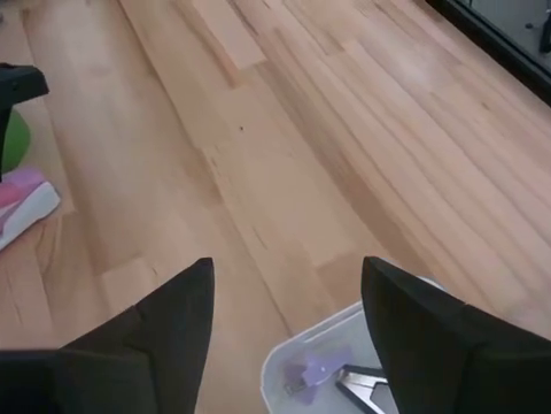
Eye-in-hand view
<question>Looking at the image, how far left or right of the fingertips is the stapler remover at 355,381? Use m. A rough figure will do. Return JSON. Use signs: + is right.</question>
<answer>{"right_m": 0.06}</answer>
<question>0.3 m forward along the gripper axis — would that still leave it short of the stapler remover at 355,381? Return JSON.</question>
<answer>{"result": false}</answer>
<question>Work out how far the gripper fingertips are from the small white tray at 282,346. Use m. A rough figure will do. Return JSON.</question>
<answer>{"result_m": 0.14}</answer>
